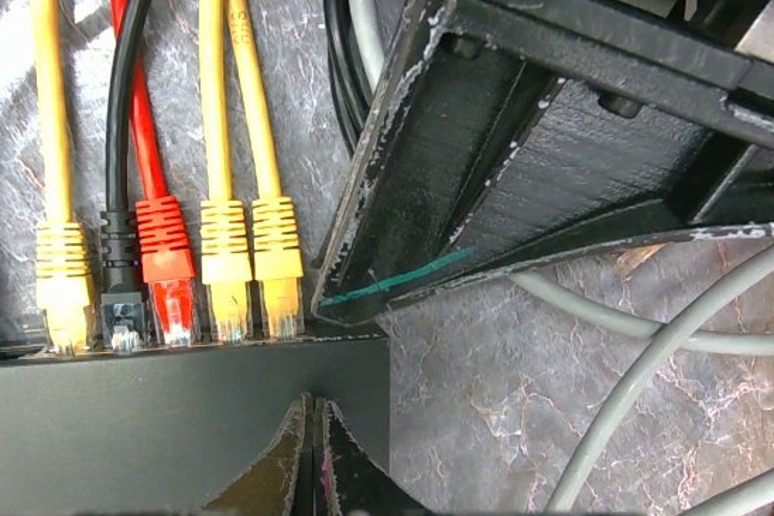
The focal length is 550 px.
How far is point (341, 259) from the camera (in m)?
0.130
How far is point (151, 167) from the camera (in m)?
0.146
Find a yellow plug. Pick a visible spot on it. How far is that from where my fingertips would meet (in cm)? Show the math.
Where the fingertips would meet: pixel (315, 415), depth ≈ 14.9 cm
Yellow plug: pixel (226, 252), depth ≈ 14.8 cm
Forward = object depth - fingertip depth = 14.8 - 14.9 = -0.1 cm
Right of the fingertips ≈ -2.4 cm
Down from the fingertips ≈ -4.4 cm
Distance = √(forward² + right² + down²) = √((-0.1)² + (-2.4)² + (-4.4)²) = 5.0 cm
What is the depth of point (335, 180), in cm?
16.2
